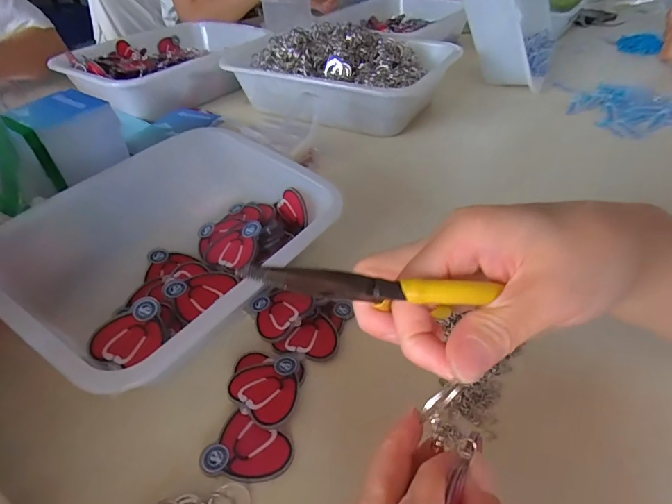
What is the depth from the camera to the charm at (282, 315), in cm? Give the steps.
Edges: (251, 307), (312, 307)
True size parallel to the image plane ~ 5.0 cm
Size in pixels = 312 - 251 = 61 px
Focal length ~ 400 px
Distance = focal length * true size / size in pixels = 400 * 5.0 / 61 = 32.8 cm
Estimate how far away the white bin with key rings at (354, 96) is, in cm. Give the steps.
Edges: (220, 67), (438, 87)
True size parallel to the image plane ~ 34.7 cm
Size in pixels = sqrt((438 - 220)**2 + (87 - 67)**2) = 219 px
Distance = focal length * true size / size in pixels = 400 * 34.7 / 219 = 63.4 cm
